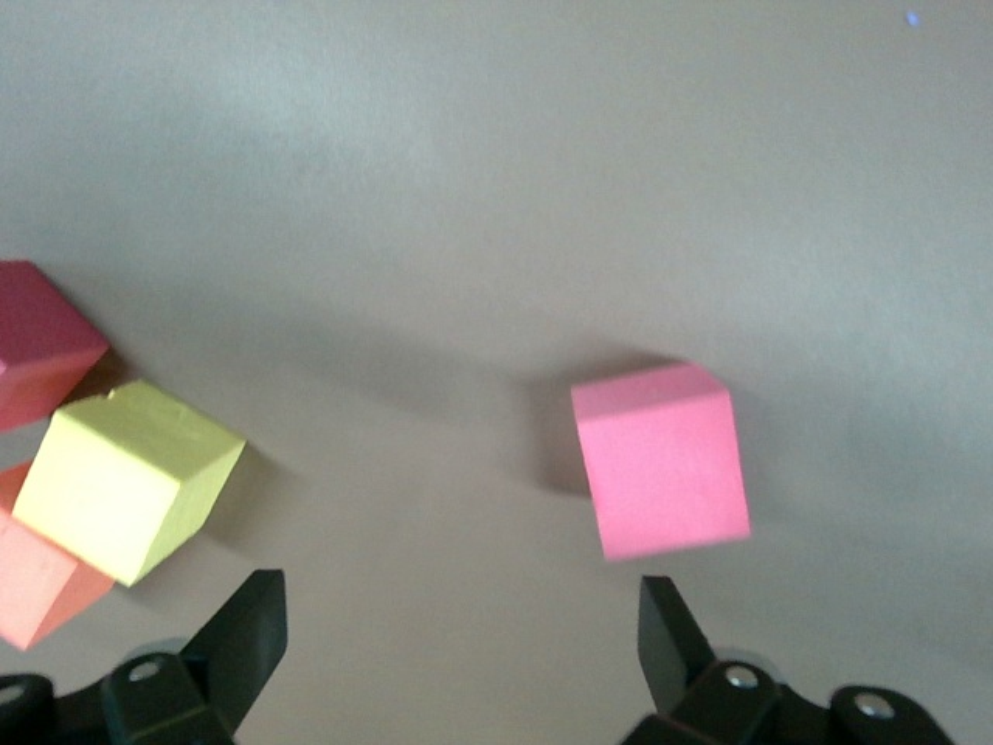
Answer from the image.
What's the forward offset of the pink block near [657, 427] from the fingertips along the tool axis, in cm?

7.3 centimetres

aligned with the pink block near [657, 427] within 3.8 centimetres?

no

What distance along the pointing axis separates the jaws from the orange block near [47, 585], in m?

0.107 metres

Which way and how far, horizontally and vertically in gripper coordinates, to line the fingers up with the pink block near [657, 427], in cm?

7.1 centimetres to the right, 3.7 centimetres up

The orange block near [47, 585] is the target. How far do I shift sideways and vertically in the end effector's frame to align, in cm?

19.9 centimetres to the left, 4.3 centimetres down

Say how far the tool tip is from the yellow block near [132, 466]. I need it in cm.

17.8 centimetres

